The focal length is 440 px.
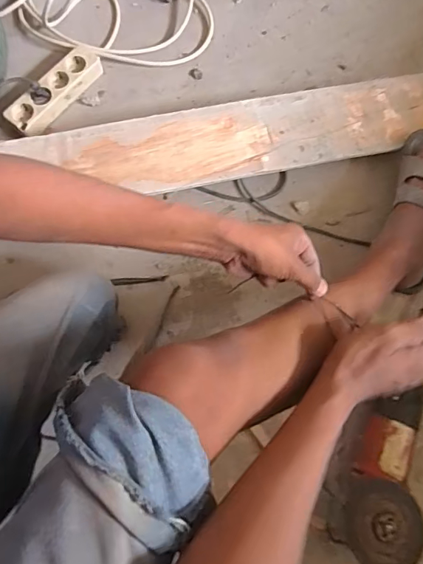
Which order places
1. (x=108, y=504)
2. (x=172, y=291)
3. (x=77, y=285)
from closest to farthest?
(x=108, y=504) < (x=77, y=285) < (x=172, y=291)

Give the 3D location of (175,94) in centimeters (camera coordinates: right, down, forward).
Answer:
(-7.0, -36.8, 79.8)

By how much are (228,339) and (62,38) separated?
724 millimetres

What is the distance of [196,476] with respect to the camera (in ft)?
1.220

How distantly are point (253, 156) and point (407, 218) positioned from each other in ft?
0.839

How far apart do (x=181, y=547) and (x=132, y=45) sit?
2.701 ft

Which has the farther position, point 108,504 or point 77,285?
point 77,285

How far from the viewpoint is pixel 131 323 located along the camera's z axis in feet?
2.370

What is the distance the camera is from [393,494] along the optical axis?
23.25 inches

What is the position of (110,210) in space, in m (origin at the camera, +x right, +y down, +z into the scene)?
(-0.090, -0.069, 0.389)

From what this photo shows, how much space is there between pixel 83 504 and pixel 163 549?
0.066 metres

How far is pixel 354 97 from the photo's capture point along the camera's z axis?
734 millimetres

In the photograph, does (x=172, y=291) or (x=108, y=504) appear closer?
(x=108, y=504)

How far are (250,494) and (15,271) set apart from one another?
547 mm

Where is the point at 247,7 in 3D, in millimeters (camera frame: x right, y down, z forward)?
(75, -580, 834)

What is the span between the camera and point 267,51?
818 mm

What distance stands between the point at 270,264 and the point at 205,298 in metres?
0.300

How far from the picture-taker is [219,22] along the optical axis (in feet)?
2.720

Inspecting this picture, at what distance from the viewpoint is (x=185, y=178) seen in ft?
2.259

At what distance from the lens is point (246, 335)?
42.8 centimetres

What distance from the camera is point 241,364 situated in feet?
1.357

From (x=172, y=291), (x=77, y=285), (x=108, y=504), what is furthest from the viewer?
(x=172, y=291)
